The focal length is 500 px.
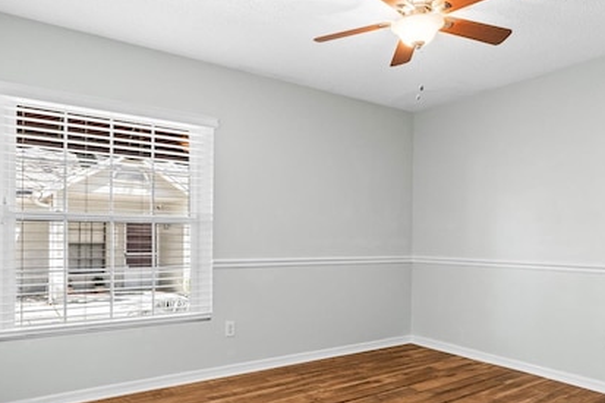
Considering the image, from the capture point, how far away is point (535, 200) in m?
3.96

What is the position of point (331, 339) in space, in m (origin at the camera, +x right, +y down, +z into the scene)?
(0.27, 1.27, 4.44)

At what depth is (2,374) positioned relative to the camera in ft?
9.92

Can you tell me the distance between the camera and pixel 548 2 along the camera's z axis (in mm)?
2773

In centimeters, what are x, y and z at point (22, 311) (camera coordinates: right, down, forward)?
(-173, 69, 314)

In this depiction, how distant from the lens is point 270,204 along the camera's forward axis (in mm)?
4173

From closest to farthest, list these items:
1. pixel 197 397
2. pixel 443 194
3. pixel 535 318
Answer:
pixel 197 397
pixel 535 318
pixel 443 194

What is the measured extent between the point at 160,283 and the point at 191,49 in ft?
5.53

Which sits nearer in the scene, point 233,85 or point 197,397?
point 197,397

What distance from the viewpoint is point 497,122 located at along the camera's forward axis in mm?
4329

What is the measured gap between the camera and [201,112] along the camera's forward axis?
3.86 meters

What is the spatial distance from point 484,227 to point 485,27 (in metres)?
2.39

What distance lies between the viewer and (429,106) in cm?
492

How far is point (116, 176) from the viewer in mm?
3514

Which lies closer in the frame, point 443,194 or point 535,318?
point 535,318

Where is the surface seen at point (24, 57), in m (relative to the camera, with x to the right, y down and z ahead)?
(-1.70, -0.87, 3.24)

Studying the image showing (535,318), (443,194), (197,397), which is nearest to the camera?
(197,397)

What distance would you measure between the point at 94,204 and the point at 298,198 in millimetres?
1637

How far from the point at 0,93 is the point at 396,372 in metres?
3.33

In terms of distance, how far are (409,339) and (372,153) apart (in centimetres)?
193

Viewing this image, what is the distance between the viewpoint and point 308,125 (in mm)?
4445

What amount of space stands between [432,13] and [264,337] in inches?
108
